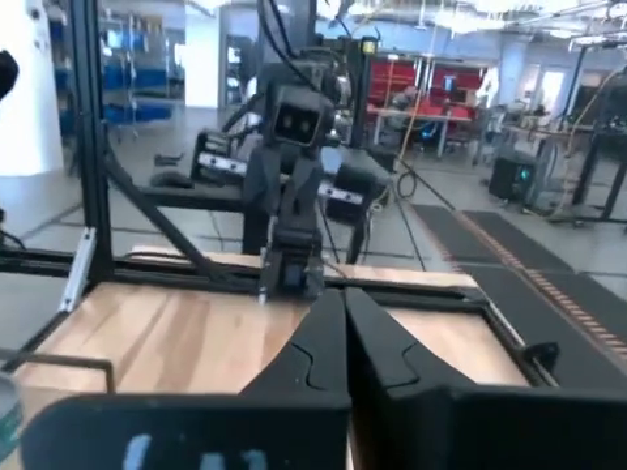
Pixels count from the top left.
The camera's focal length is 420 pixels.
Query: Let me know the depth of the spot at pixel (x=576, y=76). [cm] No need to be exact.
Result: Maybe 475 centimetres.
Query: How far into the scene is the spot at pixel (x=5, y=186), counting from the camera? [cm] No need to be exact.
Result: I'd say 376 centimetres.
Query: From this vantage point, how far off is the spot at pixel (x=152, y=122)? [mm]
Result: It's about 4785 millimetres away.
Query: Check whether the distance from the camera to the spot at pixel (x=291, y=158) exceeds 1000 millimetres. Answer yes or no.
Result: No
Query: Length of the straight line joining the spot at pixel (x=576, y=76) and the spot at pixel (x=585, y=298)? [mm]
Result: Somewhere around 2873 millimetres.
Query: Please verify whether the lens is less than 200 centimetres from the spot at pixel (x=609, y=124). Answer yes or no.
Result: No
